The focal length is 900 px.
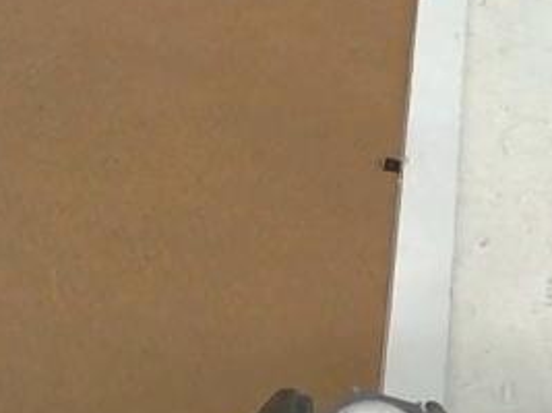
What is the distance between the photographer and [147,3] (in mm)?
284

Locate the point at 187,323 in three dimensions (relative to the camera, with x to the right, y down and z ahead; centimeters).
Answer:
(-2.2, 3.0, 23.3)

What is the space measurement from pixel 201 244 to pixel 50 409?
59 mm

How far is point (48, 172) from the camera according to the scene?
0.25 metres

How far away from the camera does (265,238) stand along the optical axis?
25.0 centimetres

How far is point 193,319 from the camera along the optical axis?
23.4cm

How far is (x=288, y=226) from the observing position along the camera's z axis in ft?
0.83

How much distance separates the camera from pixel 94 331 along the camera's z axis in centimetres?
22.8

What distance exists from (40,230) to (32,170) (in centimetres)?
1.8

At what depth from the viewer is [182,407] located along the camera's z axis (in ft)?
0.73

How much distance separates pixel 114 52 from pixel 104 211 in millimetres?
53

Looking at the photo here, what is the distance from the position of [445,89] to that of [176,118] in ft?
0.30

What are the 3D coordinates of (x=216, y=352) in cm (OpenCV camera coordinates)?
(-1.5, 3.8, 23.0)

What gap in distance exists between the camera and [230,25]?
286 mm

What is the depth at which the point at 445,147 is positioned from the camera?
29.0cm

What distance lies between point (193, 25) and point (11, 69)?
55mm

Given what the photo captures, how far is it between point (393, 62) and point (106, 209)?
4.18 inches

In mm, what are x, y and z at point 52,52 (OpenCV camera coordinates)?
(-61, -42, 268)

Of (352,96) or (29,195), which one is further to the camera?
(352,96)
